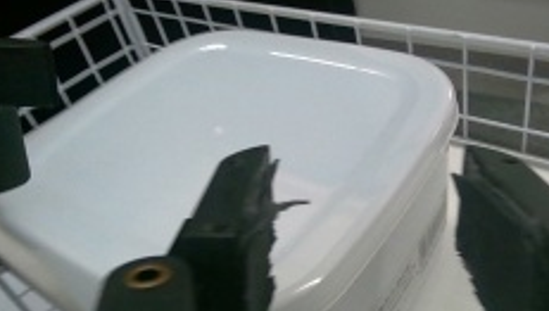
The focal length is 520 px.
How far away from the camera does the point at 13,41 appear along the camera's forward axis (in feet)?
0.626

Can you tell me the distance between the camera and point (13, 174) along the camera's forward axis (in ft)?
0.501

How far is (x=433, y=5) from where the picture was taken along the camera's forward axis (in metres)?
1.703

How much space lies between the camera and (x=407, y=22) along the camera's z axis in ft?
5.914

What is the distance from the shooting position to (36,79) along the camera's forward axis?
0.192 metres

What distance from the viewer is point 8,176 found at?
5.93 inches

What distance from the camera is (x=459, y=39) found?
7.72 inches

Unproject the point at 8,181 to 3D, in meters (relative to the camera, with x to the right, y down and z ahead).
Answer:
(-0.074, 0.007, 0.151)

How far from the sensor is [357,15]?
1921 mm

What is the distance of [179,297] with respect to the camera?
0.066m
